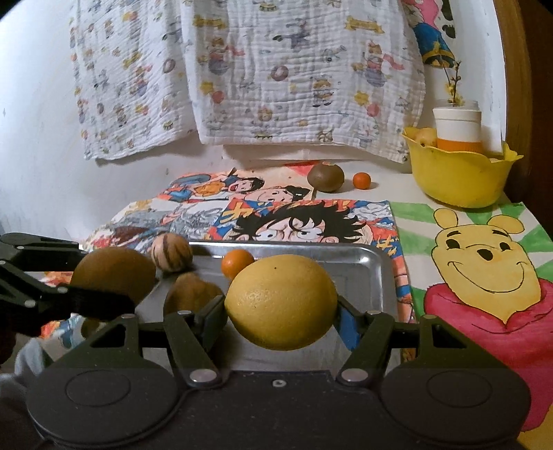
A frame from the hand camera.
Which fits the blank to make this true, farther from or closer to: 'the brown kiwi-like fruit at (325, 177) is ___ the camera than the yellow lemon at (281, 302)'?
farther from
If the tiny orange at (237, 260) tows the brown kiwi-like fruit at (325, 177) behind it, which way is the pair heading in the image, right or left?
left
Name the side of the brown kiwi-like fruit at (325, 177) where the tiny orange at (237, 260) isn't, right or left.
right
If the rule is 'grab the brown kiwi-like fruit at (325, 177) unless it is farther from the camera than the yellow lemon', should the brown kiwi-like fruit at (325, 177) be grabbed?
no
